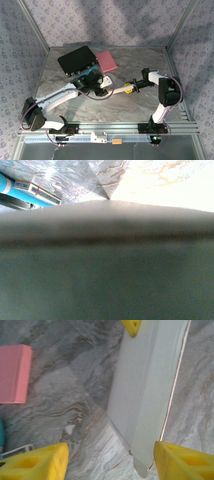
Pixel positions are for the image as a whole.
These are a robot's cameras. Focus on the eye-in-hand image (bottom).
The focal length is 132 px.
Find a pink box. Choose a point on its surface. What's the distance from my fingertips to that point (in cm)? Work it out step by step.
Where the fingertips would meet: at (110, 449), depth ≈ 9.3 cm
Pink box: at (13, 373), depth ≈ 27.2 cm
Ahead = object depth - fingertip depth = 27.2 - 9.3 = 17.9 cm
Right of the fingertips ≈ -20.1 cm
Down from the fingertips ≈ -9.2 cm
Straight-line distance = √(ahead² + right² + down²) = √(17.9² + (-20.1)² + (-9.2)²) = 28.4 cm
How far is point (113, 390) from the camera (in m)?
0.250
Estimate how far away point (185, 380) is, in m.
0.244
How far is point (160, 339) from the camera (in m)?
0.123
